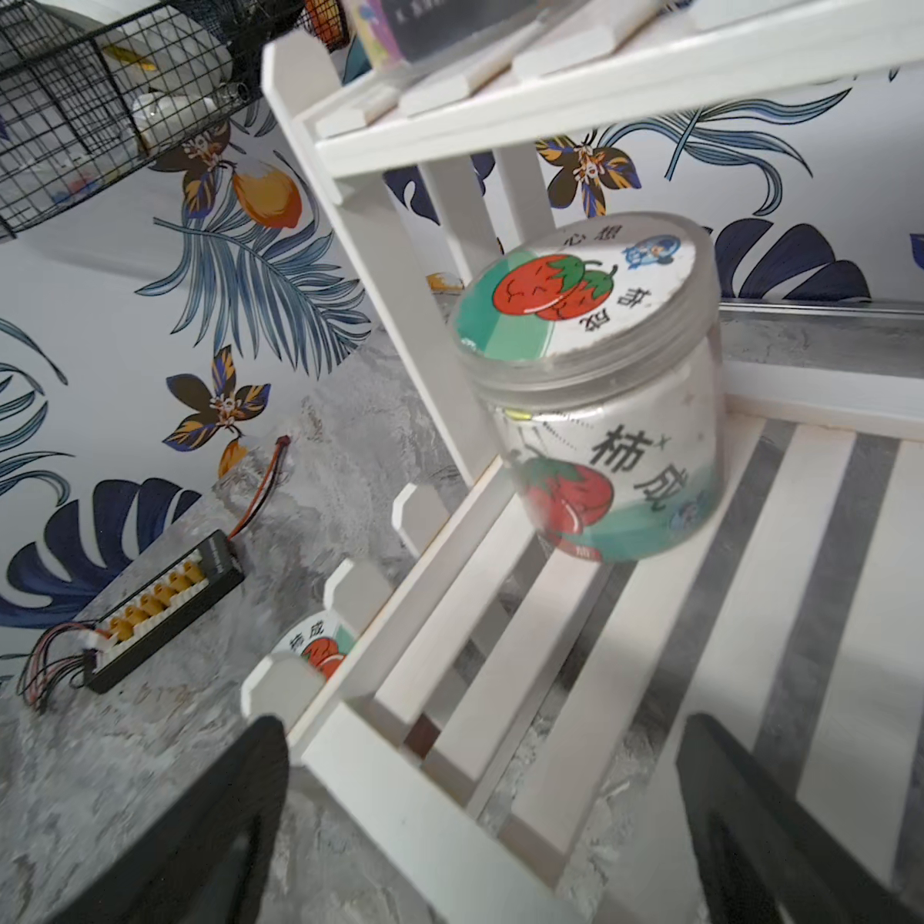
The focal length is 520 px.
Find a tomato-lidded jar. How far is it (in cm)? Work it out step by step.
Pixel: (585, 322)
Endpoints: (490, 410), (718, 370)
Size in the image = sqrt((718 - 490)^2 + (410 - 370)^2) = 231 px
Actual size: about 6.9 cm
Distance = focal length * actual size / size in the image = 520 * 6.9 / 231 = 15.5 cm
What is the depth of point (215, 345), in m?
0.614
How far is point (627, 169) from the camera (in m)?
0.494
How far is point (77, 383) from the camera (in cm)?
52.7
